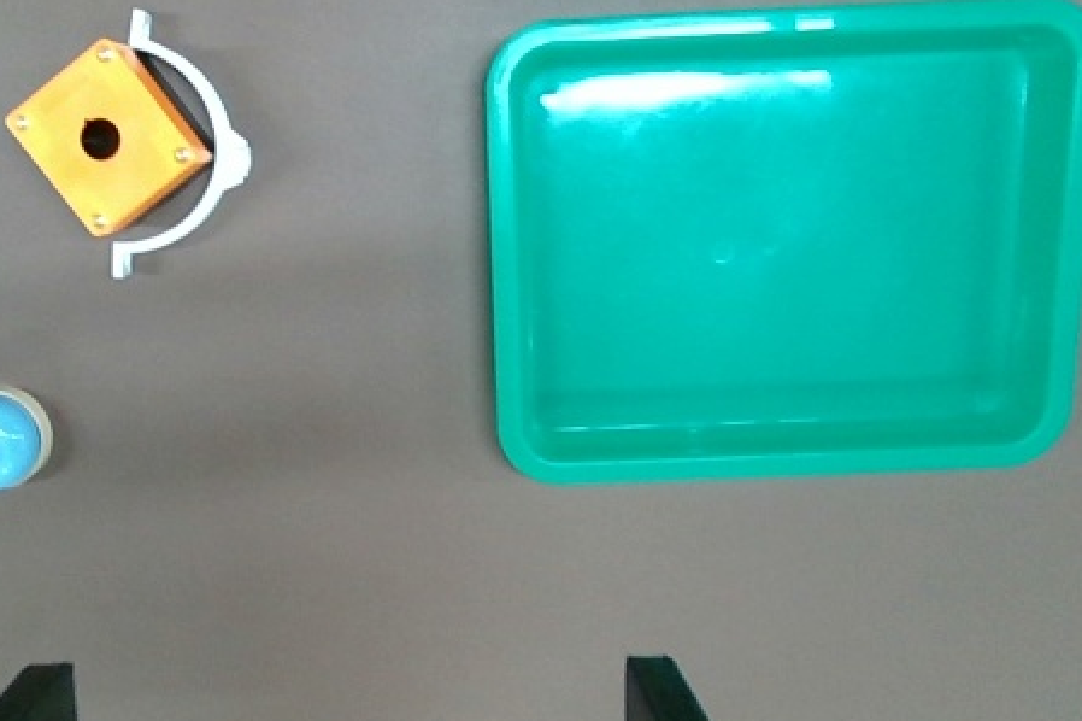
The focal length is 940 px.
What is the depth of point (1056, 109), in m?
0.510
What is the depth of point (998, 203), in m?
0.536
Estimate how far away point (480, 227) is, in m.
0.548
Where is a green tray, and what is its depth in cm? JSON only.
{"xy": [789, 235], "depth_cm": 54.3}
